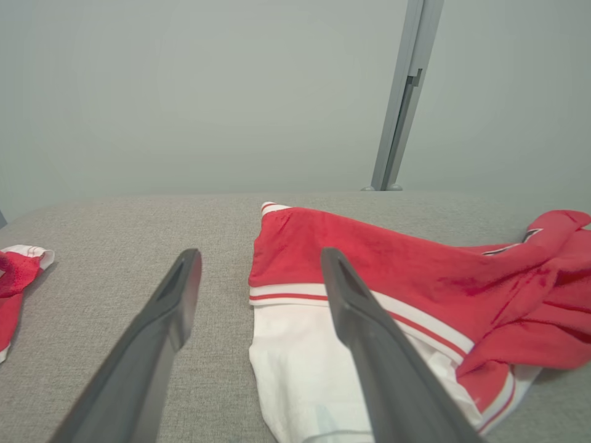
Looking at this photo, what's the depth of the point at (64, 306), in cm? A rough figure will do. Close to 23 cm.
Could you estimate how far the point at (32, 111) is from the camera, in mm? I'd estimate 581 mm.
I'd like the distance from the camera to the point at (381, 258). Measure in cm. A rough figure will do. Somewhere near 22 cm.
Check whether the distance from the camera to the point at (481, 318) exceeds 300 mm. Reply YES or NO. NO
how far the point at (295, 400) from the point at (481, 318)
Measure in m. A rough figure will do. The distance is about 0.13 m.
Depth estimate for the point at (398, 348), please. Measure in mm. Estimated at 68 mm.
